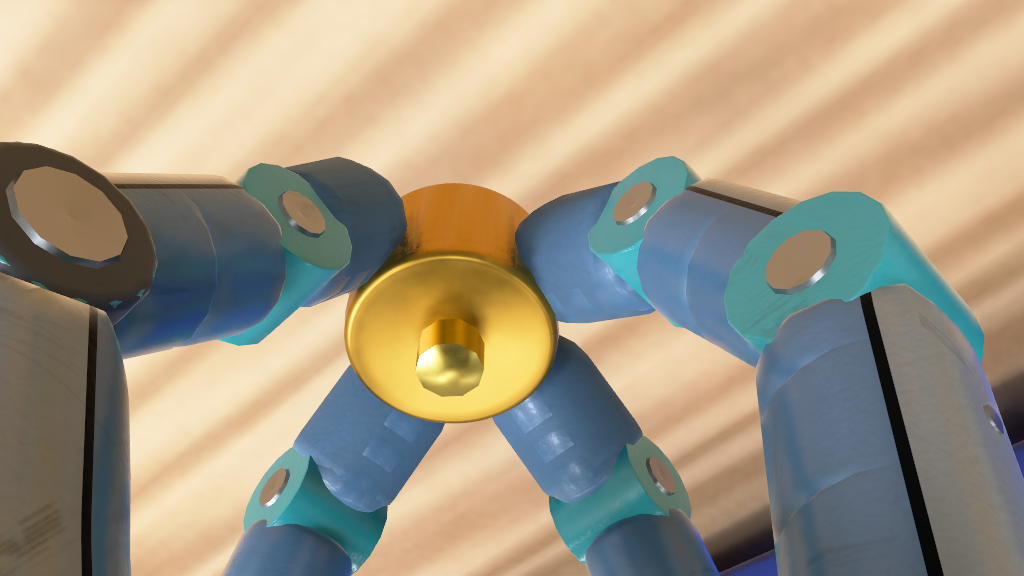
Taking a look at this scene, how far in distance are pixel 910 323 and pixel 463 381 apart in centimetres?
5.7

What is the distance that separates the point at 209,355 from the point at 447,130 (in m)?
0.098

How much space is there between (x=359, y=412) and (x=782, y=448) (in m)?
0.069

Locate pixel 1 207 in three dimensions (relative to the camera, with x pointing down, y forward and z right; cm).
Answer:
(-0.5, 6.3, -3.4)

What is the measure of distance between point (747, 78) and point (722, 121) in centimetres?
1.2

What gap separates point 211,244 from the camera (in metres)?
0.080

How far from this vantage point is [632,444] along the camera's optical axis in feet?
0.400

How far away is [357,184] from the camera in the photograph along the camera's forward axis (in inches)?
4.13

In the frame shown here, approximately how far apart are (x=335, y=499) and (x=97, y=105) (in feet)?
0.473

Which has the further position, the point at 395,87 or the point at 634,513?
the point at 395,87

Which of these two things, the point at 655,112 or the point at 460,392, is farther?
the point at 655,112

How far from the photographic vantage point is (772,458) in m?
0.065

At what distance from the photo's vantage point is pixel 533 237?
0.363 ft

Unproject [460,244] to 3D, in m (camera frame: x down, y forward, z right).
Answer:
(-0.005, 0.108, -0.006)

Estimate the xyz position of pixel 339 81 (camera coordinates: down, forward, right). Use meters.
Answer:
(-0.048, 0.219, -0.040)

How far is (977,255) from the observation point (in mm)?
252

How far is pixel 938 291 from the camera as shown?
71mm

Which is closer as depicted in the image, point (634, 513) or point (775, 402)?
point (775, 402)

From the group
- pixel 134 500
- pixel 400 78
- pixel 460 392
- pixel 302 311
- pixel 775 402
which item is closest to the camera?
pixel 775 402

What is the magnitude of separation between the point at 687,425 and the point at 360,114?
0.447ft

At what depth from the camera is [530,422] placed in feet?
0.396

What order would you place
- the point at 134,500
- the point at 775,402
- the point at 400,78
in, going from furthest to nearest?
1. the point at 134,500
2. the point at 400,78
3. the point at 775,402

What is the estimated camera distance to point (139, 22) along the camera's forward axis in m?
0.210
